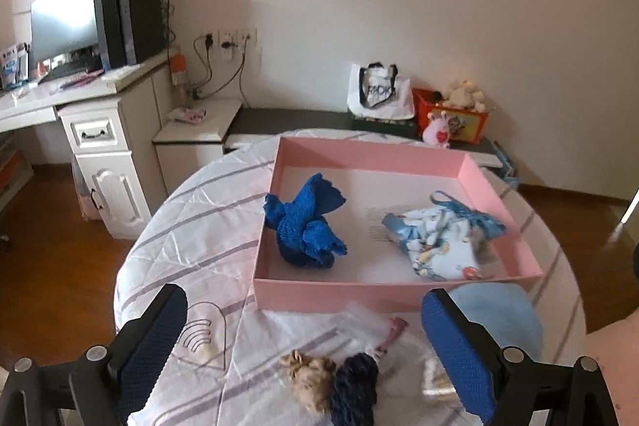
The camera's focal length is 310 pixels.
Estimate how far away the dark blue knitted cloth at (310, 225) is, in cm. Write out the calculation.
Physical size ≈ 8.3 cm
Endpoints: (297, 194), (329, 268)
Apparent size = √((329 − 297)² + (268 − 194)²) = 81 px
Depth = focal length × physical size / apparent size = 310 × 8.3 / 81 = 31.8 cm
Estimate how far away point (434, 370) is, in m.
0.206
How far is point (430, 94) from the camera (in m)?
1.379
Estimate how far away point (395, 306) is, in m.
0.268
